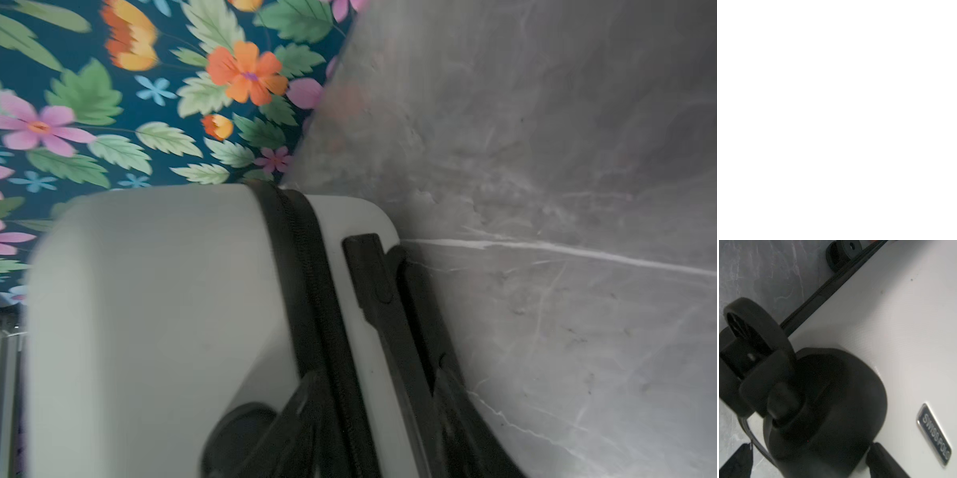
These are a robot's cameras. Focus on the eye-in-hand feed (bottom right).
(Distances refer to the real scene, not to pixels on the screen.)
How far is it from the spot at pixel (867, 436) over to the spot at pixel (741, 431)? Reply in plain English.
0.232 meters
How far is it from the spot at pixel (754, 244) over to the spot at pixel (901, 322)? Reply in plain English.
0.260 meters
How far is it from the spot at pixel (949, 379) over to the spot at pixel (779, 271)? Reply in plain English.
0.270 meters
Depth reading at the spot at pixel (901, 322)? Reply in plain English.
Close to 0.122 meters.
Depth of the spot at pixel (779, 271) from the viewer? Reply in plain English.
Its depth is about 0.276 meters.
